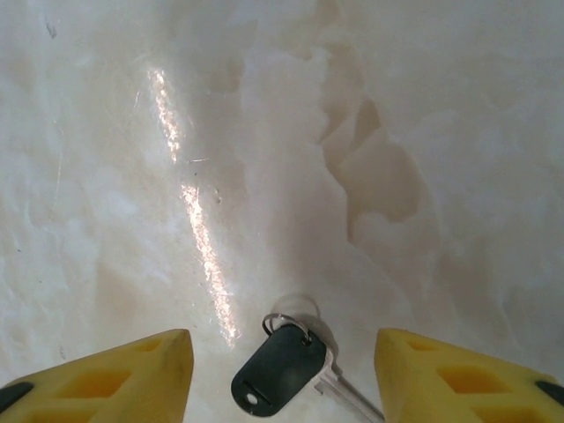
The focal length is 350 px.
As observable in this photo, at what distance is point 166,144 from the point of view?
127mm

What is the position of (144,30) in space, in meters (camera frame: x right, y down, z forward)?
(-0.048, -0.065, 0.121)

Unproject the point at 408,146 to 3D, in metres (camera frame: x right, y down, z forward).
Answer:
(0.040, -0.022, 0.110)

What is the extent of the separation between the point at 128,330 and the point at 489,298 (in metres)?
0.14

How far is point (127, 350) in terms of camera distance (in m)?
0.08

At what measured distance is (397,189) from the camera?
0.11 meters

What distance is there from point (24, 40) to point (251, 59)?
0.301 ft

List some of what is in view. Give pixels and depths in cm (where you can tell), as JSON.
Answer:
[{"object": "table", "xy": [397, 132], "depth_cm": 10.9}, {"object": "small split ring", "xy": [284, 318]}]

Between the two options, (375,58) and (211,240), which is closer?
(375,58)

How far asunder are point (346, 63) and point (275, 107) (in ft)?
0.09

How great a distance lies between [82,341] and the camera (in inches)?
6.11

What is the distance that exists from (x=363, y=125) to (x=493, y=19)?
4.6 cm

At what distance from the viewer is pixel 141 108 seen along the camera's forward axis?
0.416 ft

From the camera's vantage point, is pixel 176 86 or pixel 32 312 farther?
pixel 32 312

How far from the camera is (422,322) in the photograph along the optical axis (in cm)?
12.0

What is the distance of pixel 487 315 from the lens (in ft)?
0.38

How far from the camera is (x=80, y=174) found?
0.14 m

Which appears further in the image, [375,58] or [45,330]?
[45,330]
